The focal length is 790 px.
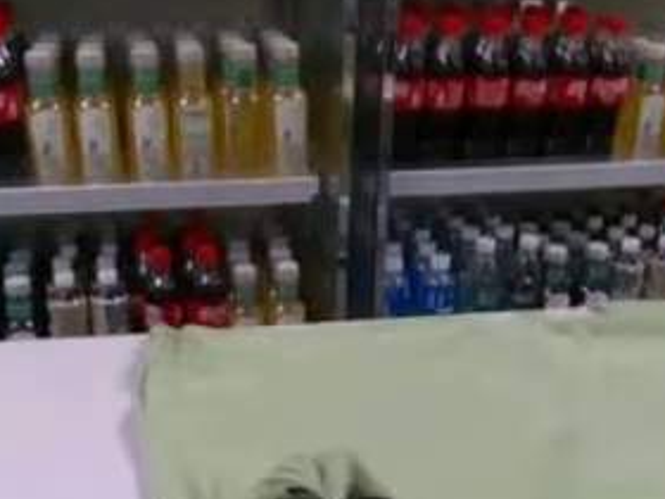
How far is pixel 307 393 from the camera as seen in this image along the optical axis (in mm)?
455

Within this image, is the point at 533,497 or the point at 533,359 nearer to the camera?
the point at 533,497

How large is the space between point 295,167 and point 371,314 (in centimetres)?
26.3

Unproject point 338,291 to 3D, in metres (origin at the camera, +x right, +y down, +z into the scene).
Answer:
(0.007, 0.067, 1.249)

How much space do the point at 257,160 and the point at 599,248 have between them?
641 mm

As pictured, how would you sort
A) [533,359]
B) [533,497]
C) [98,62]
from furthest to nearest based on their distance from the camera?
[98,62] > [533,359] > [533,497]

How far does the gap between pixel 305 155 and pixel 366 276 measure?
0.216 m

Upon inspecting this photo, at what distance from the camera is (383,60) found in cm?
115.1

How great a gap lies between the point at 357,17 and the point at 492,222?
1.786 ft

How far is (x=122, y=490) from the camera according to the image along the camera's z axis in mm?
361

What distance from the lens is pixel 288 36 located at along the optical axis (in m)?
1.369

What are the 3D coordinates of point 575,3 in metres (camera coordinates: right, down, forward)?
(0.475, -0.479, 1.617)

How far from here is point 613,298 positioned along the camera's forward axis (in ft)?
4.790

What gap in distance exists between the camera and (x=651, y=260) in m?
1.459

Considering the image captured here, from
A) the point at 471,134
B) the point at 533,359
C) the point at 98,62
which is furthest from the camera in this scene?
the point at 471,134

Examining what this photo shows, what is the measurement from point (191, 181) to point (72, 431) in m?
0.847

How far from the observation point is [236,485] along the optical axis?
36.2cm

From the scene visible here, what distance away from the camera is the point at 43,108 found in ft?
3.806

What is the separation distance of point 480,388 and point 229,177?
842 millimetres

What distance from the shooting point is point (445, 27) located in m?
1.301

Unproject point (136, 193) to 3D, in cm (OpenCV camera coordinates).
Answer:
(-29.9, -8.4, 118.6)

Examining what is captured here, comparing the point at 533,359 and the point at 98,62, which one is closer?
the point at 533,359

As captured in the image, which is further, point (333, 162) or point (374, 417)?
point (333, 162)
